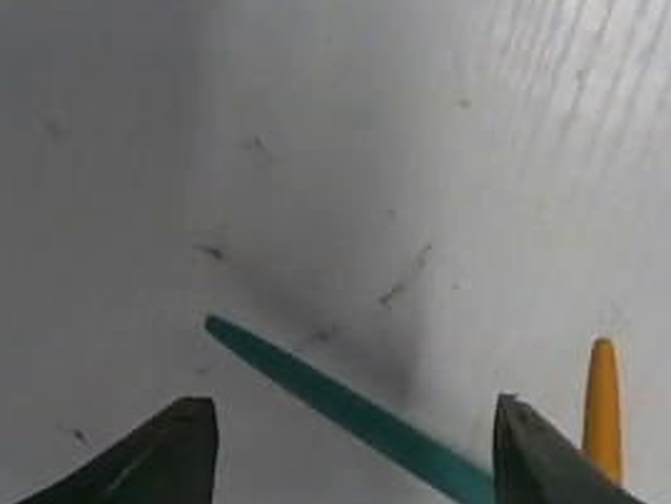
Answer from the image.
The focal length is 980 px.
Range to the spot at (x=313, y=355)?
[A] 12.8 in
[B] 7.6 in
[B]
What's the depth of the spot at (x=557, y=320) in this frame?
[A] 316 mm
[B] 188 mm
[B]
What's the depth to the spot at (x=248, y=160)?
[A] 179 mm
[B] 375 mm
[A]
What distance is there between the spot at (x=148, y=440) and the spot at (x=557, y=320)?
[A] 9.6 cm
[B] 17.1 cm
[A]
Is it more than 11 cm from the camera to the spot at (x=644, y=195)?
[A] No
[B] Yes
[B]
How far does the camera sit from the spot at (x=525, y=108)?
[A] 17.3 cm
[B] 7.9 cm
[A]
